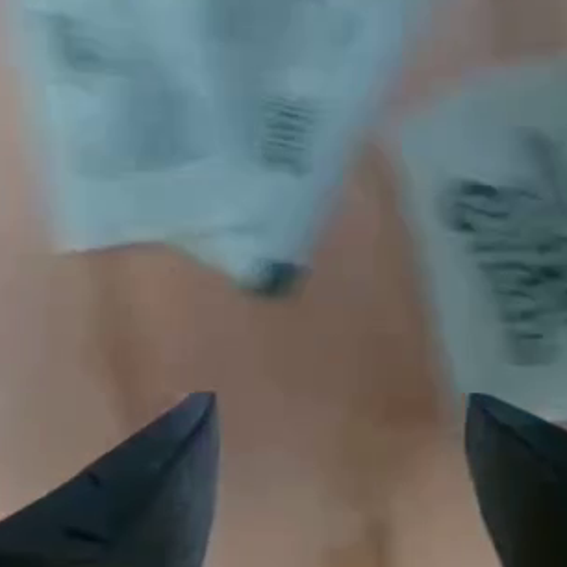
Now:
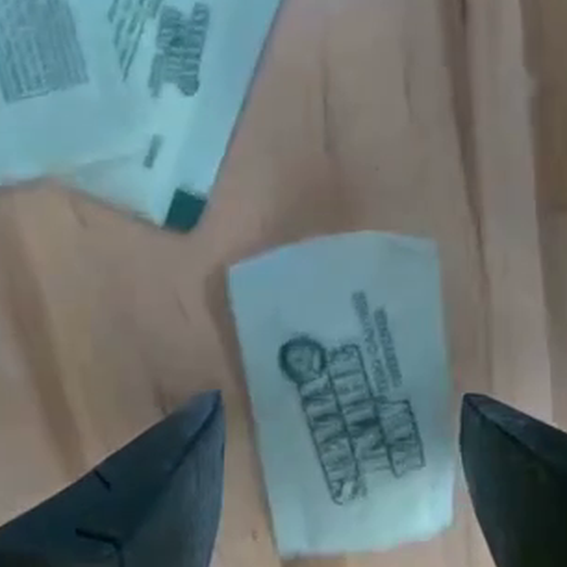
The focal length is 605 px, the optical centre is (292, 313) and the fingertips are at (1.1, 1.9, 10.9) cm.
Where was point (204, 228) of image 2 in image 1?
[297, 297]
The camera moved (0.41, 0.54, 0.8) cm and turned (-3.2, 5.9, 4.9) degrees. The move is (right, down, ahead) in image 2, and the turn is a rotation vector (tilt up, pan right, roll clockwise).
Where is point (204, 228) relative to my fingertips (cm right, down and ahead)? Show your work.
Match in image 1: (297, 297)
Lens distortion: small
Without the rotation = (297, 297) rotated by (3.2, -5.9, -4.9) degrees = (232, 265)
Disparity in y = 265 - 228 = 37 px
Pixels from centre = 265 - 313 = -48 px
Depth = (focal length * move down - pixels from centre * move ahead) / disparity = (605 * 0.54 - (-48) * 0.8) / 37 = (326.7 - (-38.4)) / 37 = 365.1 / 37 = 9.9 cm
Right of the camera = (x - centre x) * depth / focal length = (204 - 292) * 9.9 / 605 = -1.4 cm
Down from the camera = (y - centre y) * depth / focal length = (228 - 313) * 9.9 / 605 = -1.4 cm
From the fingertips = (right, down, depth) - fingertips = (-1.4, -1.4, 9.9) - (1.1, 1.9, 10.9) = (-2.5, -3.3, -1.0) cm
Between the fingers? no
